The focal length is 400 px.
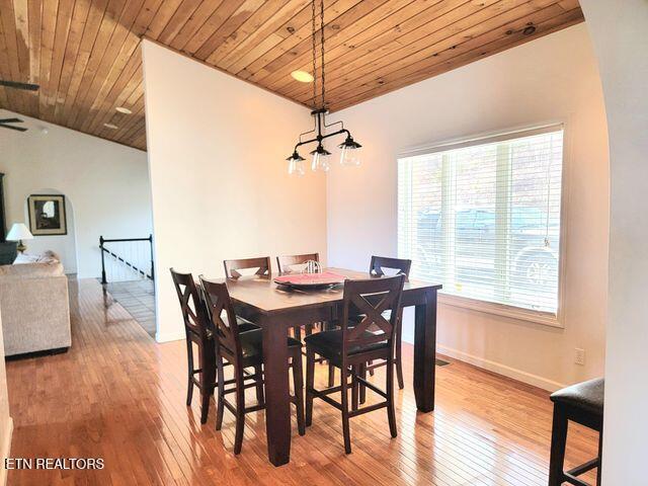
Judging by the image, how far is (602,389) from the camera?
1.66 meters

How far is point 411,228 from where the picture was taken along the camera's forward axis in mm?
4145

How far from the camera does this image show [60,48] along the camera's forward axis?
449cm

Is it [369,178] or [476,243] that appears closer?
[476,243]

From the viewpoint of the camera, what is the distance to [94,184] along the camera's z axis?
9.02 meters

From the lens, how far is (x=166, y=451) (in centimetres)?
228

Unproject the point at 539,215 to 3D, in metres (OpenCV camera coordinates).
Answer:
(1.62, -0.21, 3.03)

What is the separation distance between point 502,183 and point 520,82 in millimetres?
773

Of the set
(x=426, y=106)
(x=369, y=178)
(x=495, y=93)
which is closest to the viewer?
(x=495, y=93)

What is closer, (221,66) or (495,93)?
(495,93)

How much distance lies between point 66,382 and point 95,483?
63.3 inches

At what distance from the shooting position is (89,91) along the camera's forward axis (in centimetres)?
583

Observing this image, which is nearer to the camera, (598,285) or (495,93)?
(598,285)

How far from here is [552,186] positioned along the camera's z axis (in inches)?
116

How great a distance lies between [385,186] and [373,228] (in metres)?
0.50

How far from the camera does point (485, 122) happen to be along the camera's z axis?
3.35m

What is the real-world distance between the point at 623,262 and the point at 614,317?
18 centimetres

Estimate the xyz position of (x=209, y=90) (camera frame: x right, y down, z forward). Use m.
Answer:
(-1.29, -1.72, 4.52)

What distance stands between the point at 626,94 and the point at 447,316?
289 centimetres

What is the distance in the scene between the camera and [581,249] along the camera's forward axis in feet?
9.14

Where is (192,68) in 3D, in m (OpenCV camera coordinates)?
(-1.44, -1.92, 4.41)

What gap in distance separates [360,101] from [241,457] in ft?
12.6

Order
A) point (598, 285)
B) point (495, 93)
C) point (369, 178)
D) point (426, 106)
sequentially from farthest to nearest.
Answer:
1. point (369, 178)
2. point (426, 106)
3. point (495, 93)
4. point (598, 285)
